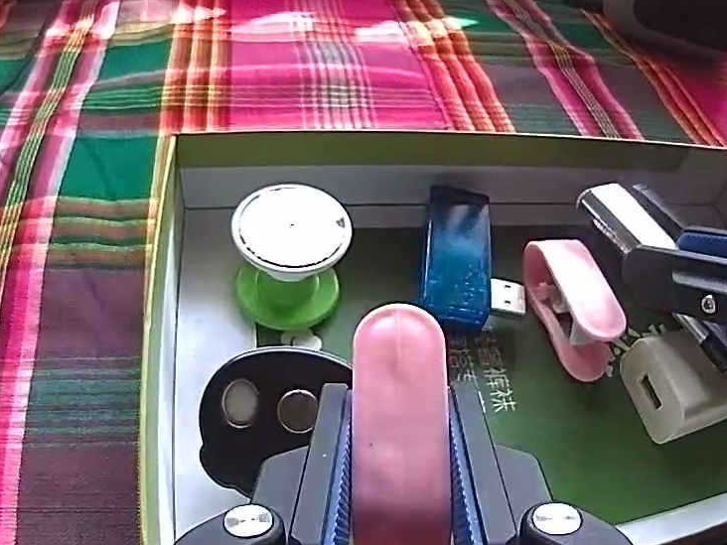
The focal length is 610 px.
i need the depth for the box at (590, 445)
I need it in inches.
7.0 inches

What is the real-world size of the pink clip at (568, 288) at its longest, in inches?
1.8 inches

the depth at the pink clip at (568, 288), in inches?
7.3 inches

